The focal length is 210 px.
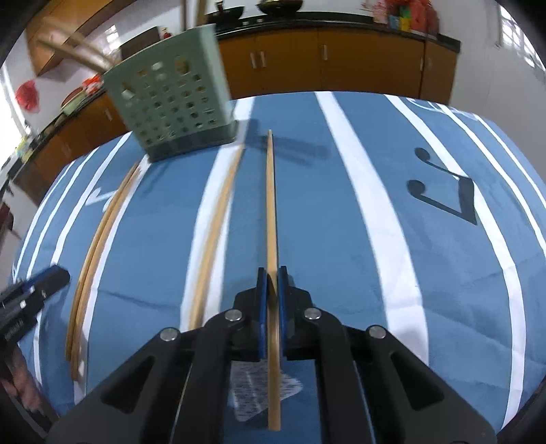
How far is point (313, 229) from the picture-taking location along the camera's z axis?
0.488ft

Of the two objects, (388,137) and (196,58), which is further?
(388,137)

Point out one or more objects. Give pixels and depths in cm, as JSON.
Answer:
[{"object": "single chopstick", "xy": [271, 212], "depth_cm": 15.8}, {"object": "holder", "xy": [170, 99], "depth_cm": 17.8}]

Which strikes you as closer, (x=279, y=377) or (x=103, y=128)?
(x=279, y=377)

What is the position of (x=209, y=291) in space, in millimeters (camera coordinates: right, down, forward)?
(-42, 46, 131)

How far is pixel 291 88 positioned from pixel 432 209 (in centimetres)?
132.1

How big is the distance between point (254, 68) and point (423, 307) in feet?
4.498

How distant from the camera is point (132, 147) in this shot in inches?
11.41

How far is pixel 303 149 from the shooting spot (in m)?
0.207

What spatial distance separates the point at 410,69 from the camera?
927 millimetres

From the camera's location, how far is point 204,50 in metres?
0.139

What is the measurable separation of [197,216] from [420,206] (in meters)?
0.192

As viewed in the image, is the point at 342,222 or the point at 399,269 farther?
the point at 342,222

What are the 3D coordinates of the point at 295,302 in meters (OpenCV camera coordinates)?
(0.010, 0.033, 0.081)

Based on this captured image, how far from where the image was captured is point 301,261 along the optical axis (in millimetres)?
136

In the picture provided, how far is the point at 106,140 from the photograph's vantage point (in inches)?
48.38

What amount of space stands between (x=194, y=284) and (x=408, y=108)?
38.6 cm

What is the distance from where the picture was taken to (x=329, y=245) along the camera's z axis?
0.139m
